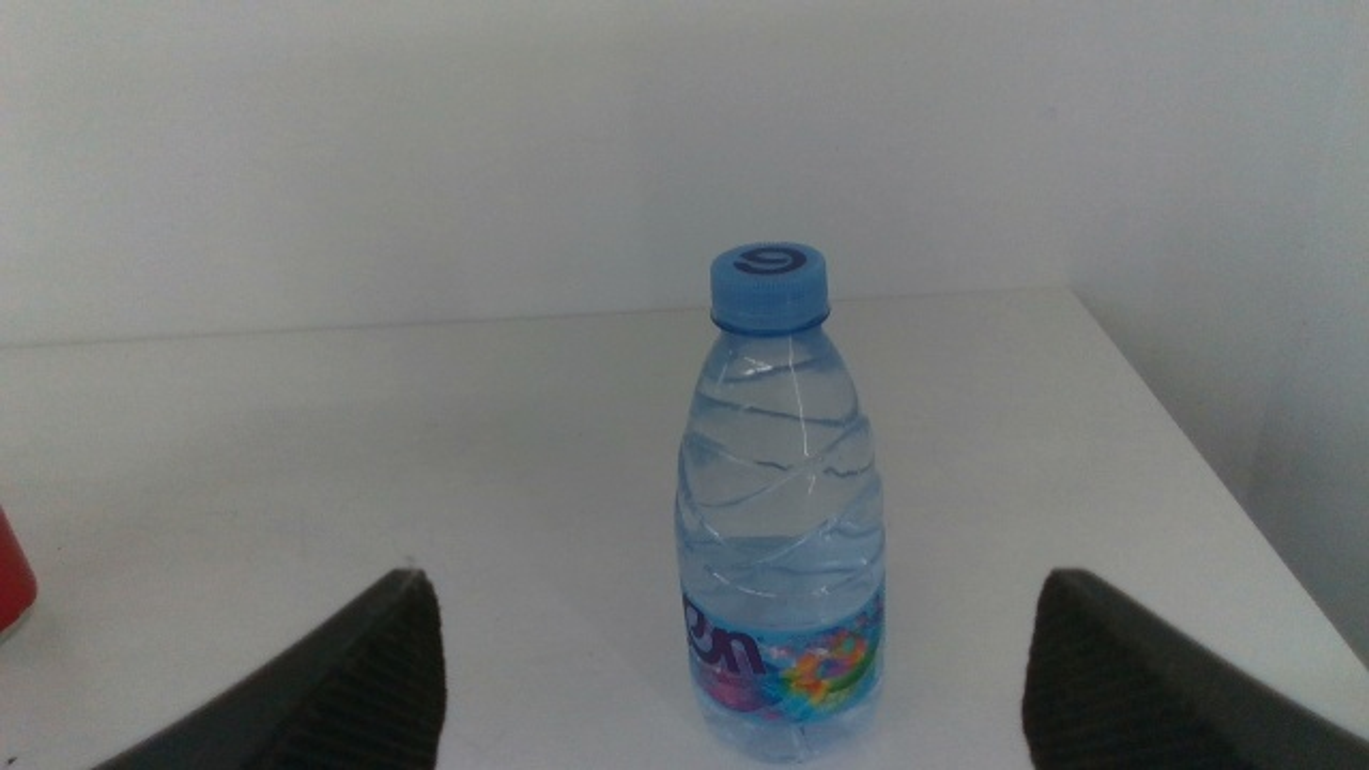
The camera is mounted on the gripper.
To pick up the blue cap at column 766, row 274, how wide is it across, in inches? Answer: 1.1
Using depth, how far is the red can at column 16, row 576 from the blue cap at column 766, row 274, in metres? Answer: 0.354
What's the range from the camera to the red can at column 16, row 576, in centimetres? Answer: 40.3
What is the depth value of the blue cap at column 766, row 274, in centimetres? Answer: 24.8
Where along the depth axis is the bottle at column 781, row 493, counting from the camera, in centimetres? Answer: 26.6
